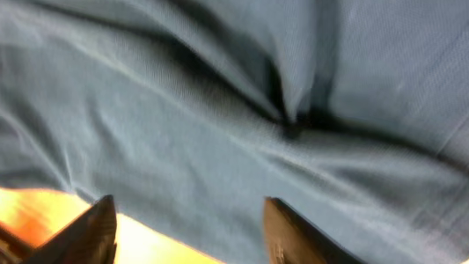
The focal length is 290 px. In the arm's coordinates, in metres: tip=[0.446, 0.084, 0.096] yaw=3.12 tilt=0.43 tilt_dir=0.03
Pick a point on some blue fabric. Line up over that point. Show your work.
Blue fabric: pixel (208, 79)
Spot straight below the gripper: (264, 96)
Error right in the picture: about -0.039 m
Error up in the picture: about 0.004 m
Picture right, in the arm's axes = (cos(yaw), sin(yaw)) = (cos(3.12), sin(3.12)) = (-1.000, 0.022)
Picture up, in the arm's axes = (-sin(yaw), cos(yaw)) = (-0.022, -1.000)
Move = error right * picture right + error up * picture up = -0.039 * (-1.000, 0.022) + 0.004 * (-0.022, -1.000) = (0.039, -0.005) m
Goal = tip + move = (0.446, 0.084) + (0.039, -0.005) = (0.485, 0.079) m
Distance to move = sqrt(0.039^2 + (-0.005)^2) = 0.039 m
Lined up already (within 0.02 m)? 0.039 >= 0.02, so no
